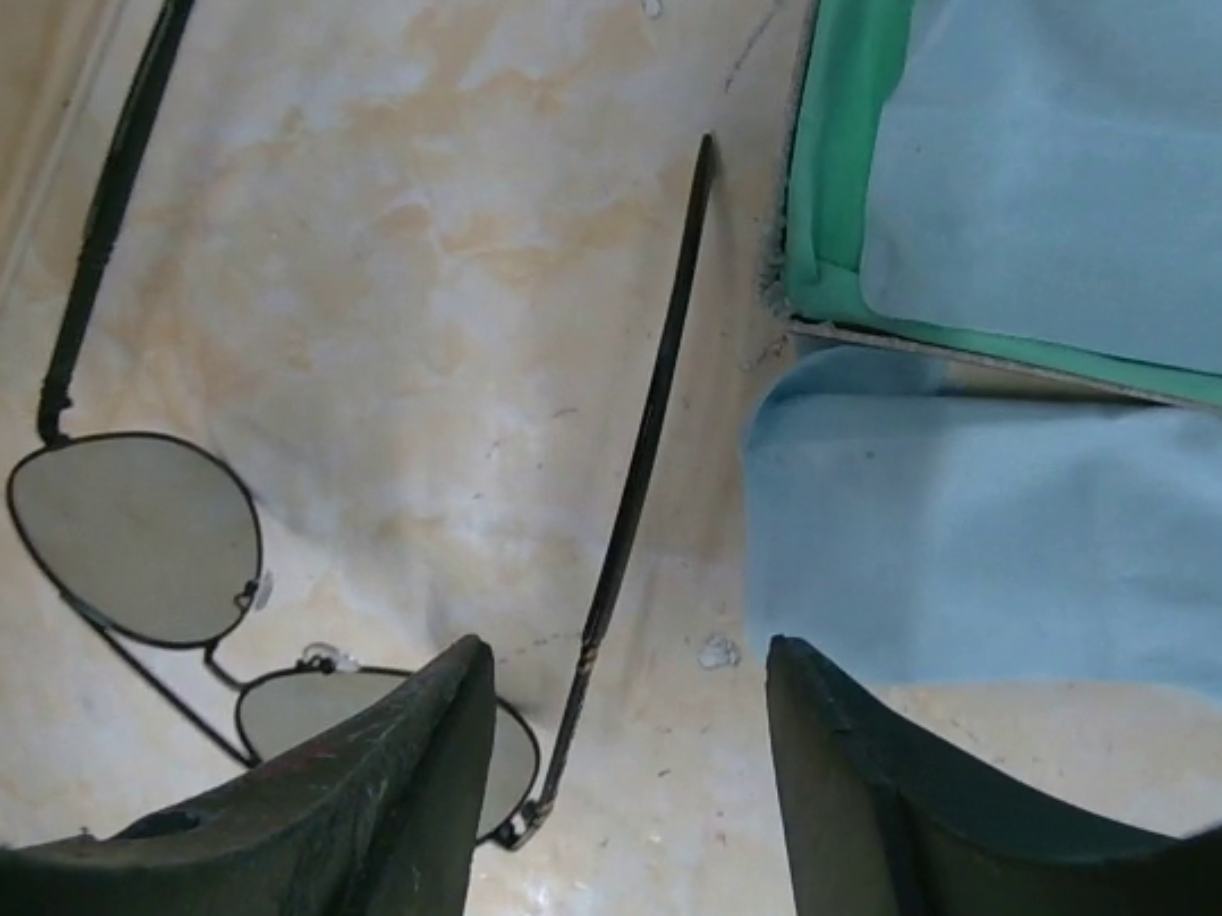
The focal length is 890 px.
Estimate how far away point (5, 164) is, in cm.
21.4
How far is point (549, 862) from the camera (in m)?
0.225
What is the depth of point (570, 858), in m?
0.222
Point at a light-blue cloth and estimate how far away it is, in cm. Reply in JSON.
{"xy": [942, 540], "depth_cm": 15.9}
